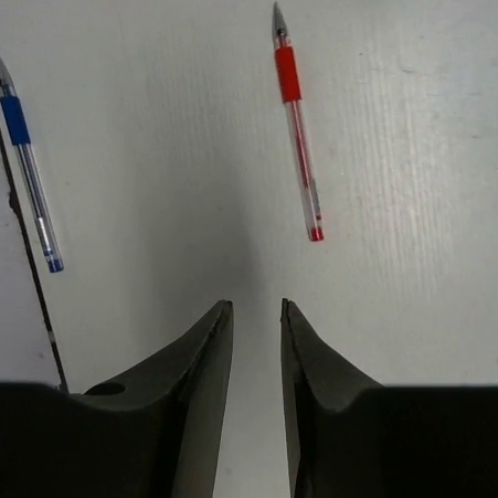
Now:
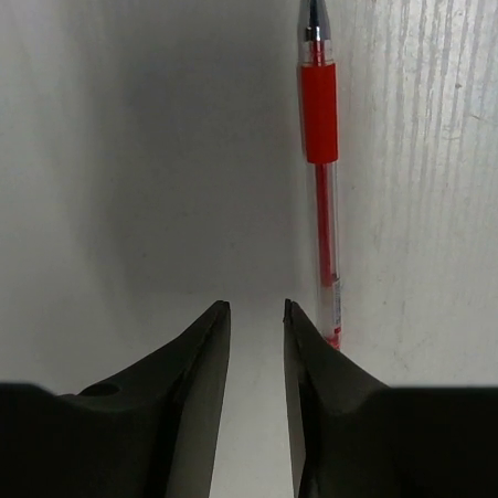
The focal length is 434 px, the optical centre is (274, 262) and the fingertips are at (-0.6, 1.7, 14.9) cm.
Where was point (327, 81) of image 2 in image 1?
[289, 54]
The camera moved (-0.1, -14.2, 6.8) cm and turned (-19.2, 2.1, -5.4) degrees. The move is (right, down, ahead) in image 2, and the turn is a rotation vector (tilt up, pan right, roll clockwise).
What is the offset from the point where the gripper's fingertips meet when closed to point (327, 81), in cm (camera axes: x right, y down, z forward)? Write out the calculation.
In image 1: (289, 54)
Lens distortion: small
Without the rotation = (289, 54) rotated by (19.2, -2.1, 5.4) degrees = (308, -166)
Shift in y = -166 − 81 = -247 px
Pixels from centre = -166 − 262 = -428 px
Depth = (focal length × move down − pixels from centre × move ahead) / shift = (434 × (-14.2) − (-428) × 6.8) / (-247) = (-6162.8 − (-2910.4)) / (-247) = -3252.4 / (-247) = 13.2 cm
Right of the camera = (x − centre x) × depth / focal length = (327 − 274) × 13.2 / 434 = 1.6 cm
Down from the camera = (y − centre y) × depth / focal length = (81 − 262) × 13.2 / 434 = -5.5 cm
From the fingertips = (right, down, depth) − fingertips = (1.6, -5.5, 13.2) − (-0.6, 1.7, 14.9) = (2.2, -7.2, -1.7) cm
Between the fingers? no
